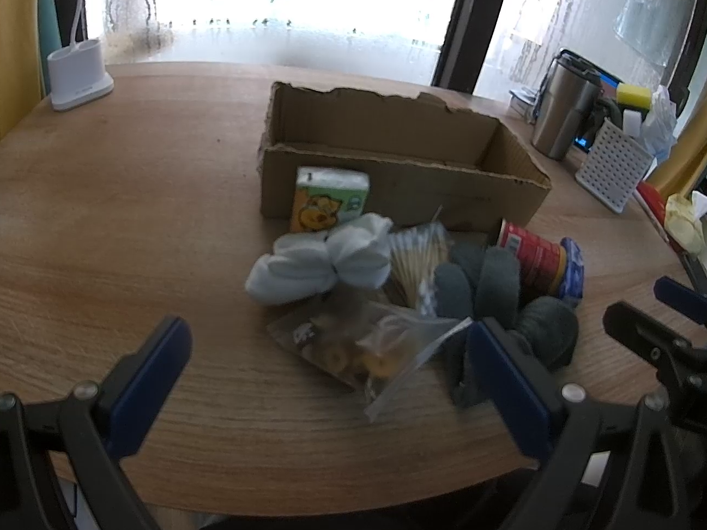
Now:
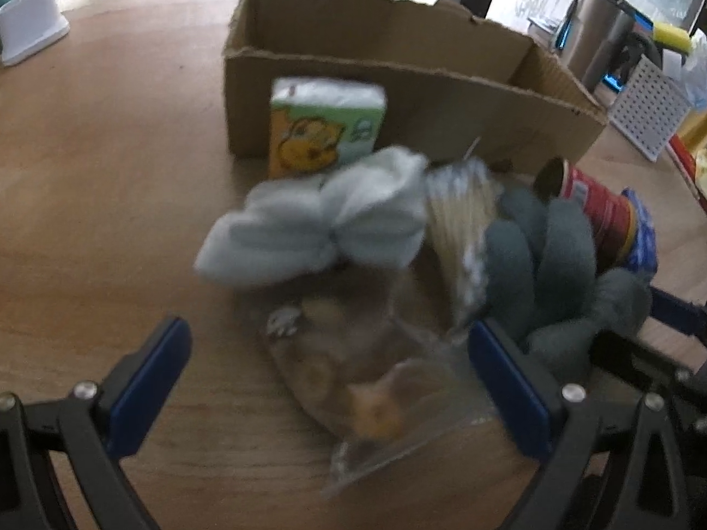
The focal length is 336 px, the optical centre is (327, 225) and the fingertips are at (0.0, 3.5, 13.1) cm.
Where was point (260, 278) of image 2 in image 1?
[288, 296]
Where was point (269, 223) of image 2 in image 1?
[294, 262]
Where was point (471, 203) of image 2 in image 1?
[429, 252]
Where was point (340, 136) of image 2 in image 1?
[339, 207]
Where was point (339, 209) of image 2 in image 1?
[338, 253]
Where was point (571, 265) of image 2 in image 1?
[499, 293]
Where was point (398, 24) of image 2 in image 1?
[388, 117]
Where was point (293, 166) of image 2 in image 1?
[308, 226]
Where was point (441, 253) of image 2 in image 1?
[405, 285]
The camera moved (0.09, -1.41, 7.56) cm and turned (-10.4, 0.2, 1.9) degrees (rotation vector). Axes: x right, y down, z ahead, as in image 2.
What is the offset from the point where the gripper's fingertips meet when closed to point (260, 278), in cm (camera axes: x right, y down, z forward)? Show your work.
Same point in image 1: (288, 296)
Lens distortion: small
Corrected for the turn = (288, 296) rotated by (10.4, -0.2, -1.9) degrees = (289, 235)
Shift in y = 235 − 278 = -43 px
Pixels from centre = 235 − 225 = 10 px
Depth = (focal length × move down − pixels from centre × move ahead) / shift = (336 × (-1.41) − 10 × 7.56) / (-43) = (-473.76 − 75.6) / (-43) = -549.36 / (-43) = 12.8 cm
Right of the camera = (x − centre x) × depth / focal length = (260 − 327) × 12.8 / 336 = -2.6 cm
Down from the camera = (y − centre y) × depth / focal length = (278 − 225) × 12.8 / 336 = 2.0 cm
Offset = (right, down, depth) − fingertips = (-2.6, 2.0, 12.8) − (0.0, 3.5, 13.1) = (-2.6, -1.5, -0.3) cm
Would the fingertips close on that exact spot? maybe
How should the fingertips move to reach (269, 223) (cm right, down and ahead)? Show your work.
Same point in image 1: (294, 262)
Lens distortion: small
Corrected for the turn = (294, 262) rotated by (10.4, -0.2, -1.9) degrees = (293, 202)
Shift in x = 293 − 269 = 24 px
Pixels from centre = 293 − 327 = -34 px
Depth = (focal length × move right − pixels from centre × move ahead) / shift = (336 × 0.09 − (-34) × 7.56) / 24 = (30.24 − (-257.04)) / 24 = 287.28 / 24 = 12.0 cm
Right of the camera = (x − centre x) × depth / focal length = (269 − 327) × 12.0 / 336 = -2.1 cm
Down from the camera = (y − centre y) × depth / focal length = (223 − 225) × 12.0 / 336 = -0.1 cm
Offset = (right, down, depth) − fingertips = (-2.1, -0.1, 12.0) − (0.0, 3.5, 13.1) = (-2.1, -3.6, -1.1) cm
Would the fingertips close on that exact spot? no
